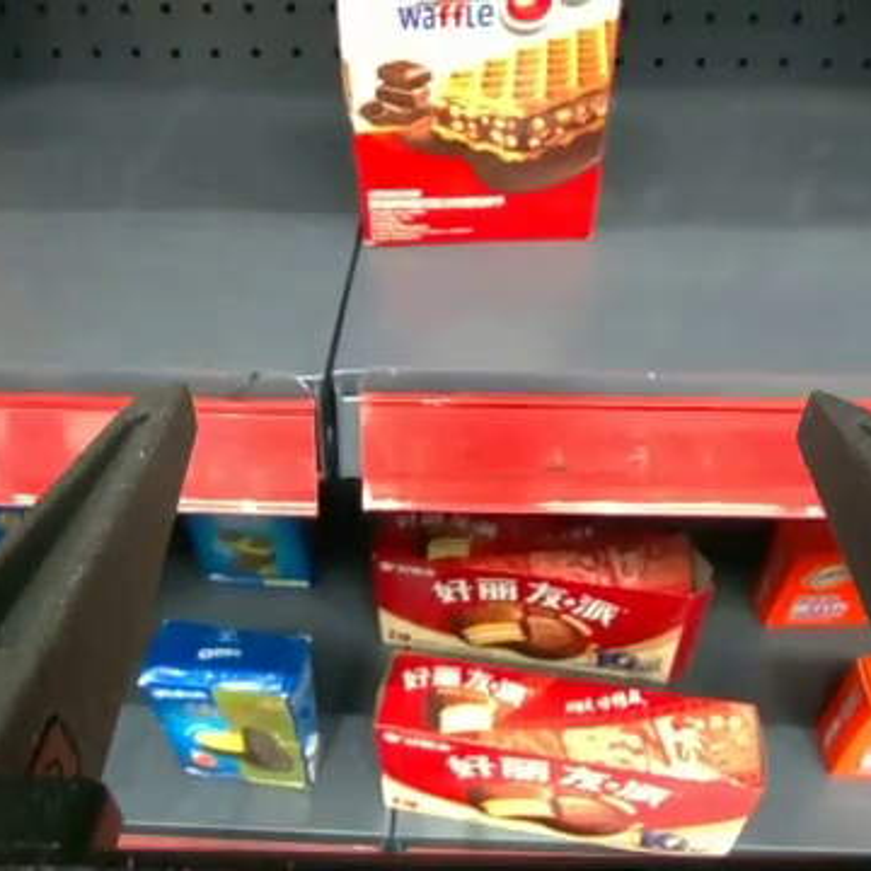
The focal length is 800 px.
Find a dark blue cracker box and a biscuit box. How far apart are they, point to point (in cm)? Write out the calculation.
Dark blue cracker box: pixel (226, 685), depth: about 46.7 cm
Biscuit box: pixel (591, 763), depth: about 45.2 cm
Difference in the image plane: about 21.6 cm
Depth difference = 46.7 - 45.2 = 1.5 cm
Distance = sqrt(difference in the image plane^2 + depth difference^2) = sqrt(21.6^2 + 1.5^2) = 21.7 cm
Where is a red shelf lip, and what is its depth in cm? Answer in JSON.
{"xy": [468, 451], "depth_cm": 25.1}
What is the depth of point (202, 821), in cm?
52.4
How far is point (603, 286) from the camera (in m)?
0.291
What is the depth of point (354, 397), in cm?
24.9
